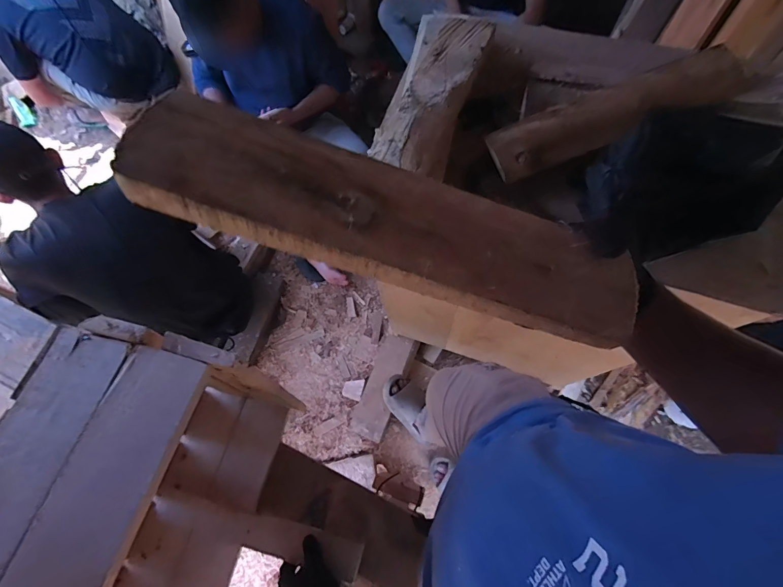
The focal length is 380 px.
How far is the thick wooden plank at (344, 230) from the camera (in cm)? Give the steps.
Edge pixels: (125, 134), (635, 306)
Physical size ≈ 40.5 cm
Size in pixels = sqrt((635 - 125)^2 + (306 - 134)^2) = 538 px
Depth = focal length * physical size / size in pixels = 380 * 40.5 / 538 = 28.6 cm
